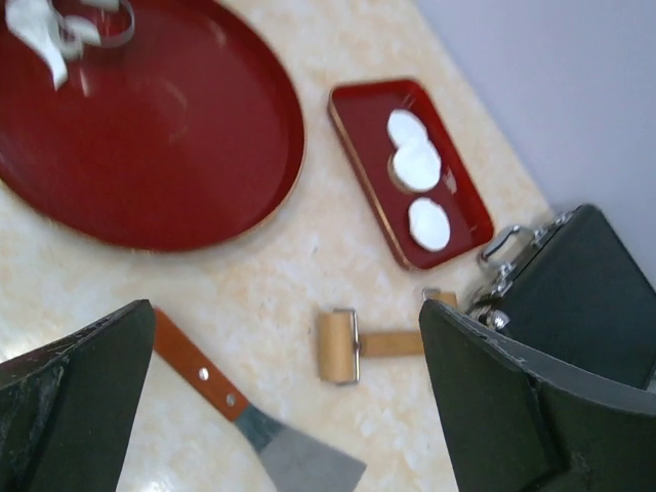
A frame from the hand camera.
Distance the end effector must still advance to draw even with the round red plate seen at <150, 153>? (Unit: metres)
Around 0.247 metres forward.
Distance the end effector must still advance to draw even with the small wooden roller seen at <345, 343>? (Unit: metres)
Around 0.111 metres forward.
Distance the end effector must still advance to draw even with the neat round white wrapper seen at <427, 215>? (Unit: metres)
Around 0.290 metres forward.
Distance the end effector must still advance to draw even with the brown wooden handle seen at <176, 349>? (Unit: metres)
Around 0.089 metres forward.
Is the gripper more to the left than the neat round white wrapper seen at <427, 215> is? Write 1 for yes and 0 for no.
1
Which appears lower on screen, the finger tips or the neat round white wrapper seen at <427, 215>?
The finger tips are lower in the image.
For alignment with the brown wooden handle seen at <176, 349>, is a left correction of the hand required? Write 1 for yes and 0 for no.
1
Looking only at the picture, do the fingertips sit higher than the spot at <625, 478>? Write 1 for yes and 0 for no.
1.
